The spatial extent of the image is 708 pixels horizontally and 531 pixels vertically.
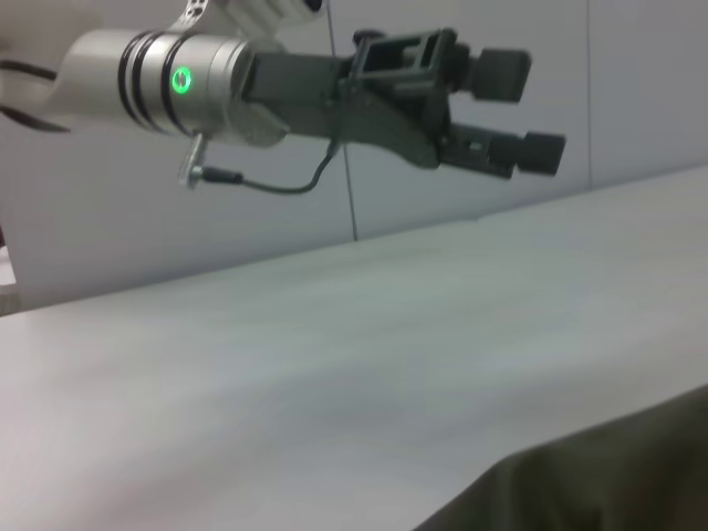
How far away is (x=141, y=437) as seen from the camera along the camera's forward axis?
41.6 centimetres

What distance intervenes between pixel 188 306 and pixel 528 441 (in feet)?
1.362

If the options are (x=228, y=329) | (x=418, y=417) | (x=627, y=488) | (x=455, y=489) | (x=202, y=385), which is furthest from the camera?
(x=228, y=329)

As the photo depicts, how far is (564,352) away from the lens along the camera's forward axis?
450mm

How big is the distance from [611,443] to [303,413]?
198 mm

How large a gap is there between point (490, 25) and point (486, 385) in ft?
2.021

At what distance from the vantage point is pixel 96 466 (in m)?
0.387

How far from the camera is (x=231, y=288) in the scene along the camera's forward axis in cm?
71.6

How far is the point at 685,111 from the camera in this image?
1032 mm

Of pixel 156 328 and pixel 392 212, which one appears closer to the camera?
pixel 156 328

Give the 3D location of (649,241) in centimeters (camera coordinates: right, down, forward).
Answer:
(29.8, -2.7, 69.5)

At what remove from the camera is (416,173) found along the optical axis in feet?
2.923

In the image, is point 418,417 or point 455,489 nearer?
point 455,489

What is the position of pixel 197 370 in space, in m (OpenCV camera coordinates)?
(-0.123, 0.077, 0.509)

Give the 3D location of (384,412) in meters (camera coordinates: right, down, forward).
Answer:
(0.014, 0.085, 0.397)

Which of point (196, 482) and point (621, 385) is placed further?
point (621, 385)

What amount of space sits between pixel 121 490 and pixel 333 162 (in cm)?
56.2

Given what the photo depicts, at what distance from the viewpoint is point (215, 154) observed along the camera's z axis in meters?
0.796

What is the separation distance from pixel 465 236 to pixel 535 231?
83 mm

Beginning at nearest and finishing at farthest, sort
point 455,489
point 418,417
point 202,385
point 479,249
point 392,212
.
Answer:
point 455,489, point 418,417, point 202,385, point 479,249, point 392,212

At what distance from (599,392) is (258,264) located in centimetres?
49.0

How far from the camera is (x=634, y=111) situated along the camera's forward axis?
0.997 m

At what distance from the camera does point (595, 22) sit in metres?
0.938
